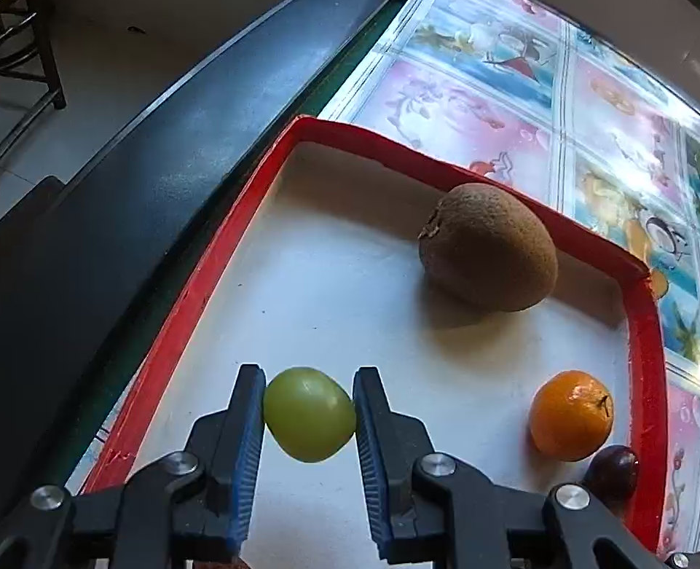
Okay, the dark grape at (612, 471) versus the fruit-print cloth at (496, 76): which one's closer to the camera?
the dark grape
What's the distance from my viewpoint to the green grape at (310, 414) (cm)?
11.0 cm
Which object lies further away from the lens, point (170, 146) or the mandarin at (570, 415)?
point (170, 146)
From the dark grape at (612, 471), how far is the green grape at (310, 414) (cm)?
13.3 cm
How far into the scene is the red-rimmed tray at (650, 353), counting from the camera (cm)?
18.2 cm
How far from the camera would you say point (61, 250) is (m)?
0.158 m
